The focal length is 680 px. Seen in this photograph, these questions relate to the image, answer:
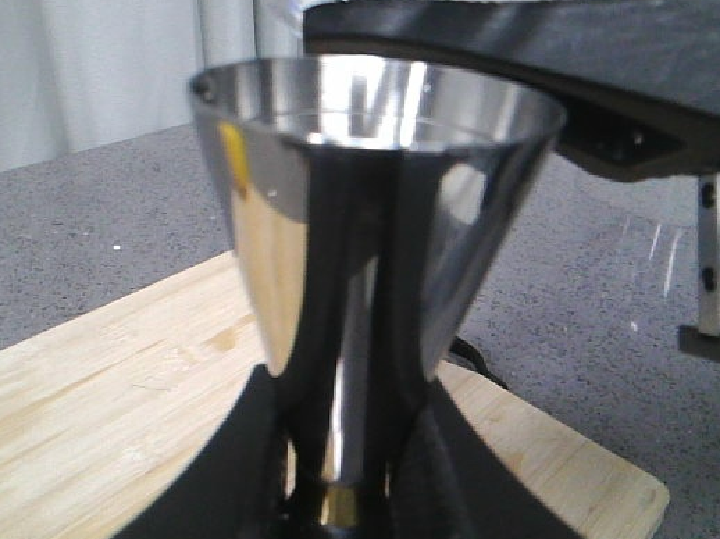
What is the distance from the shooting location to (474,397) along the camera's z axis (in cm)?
34.1

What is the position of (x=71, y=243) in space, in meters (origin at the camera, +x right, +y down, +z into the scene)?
(-0.198, -0.018, 0.469)

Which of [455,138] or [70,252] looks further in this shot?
[70,252]

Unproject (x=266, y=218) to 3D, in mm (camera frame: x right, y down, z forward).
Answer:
(-10, -6, 75)

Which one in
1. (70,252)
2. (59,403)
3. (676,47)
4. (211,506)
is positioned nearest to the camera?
(211,506)

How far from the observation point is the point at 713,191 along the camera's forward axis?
0.409 ft

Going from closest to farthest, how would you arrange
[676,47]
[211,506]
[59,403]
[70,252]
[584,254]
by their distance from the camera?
[211,506], [676,47], [59,403], [70,252], [584,254]

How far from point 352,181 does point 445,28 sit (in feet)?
0.164

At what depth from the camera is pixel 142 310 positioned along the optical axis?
381 millimetres

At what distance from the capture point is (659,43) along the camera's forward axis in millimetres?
101

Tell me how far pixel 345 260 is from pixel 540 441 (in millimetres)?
271

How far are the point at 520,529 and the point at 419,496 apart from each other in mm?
14

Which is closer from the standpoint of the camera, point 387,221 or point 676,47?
point 387,221

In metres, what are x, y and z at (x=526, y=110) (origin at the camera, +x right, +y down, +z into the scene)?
(0.023, -0.022, 0.093)

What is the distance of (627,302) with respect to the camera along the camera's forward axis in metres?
0.451

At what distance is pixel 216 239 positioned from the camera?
0.484m

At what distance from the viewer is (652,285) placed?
46.9cm

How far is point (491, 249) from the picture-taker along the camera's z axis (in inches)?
3.22

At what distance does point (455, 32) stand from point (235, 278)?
0.322 m

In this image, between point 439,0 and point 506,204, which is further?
point 439,0

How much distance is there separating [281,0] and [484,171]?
7.2cm

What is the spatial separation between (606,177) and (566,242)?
383 mm

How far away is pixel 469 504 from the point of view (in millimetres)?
71
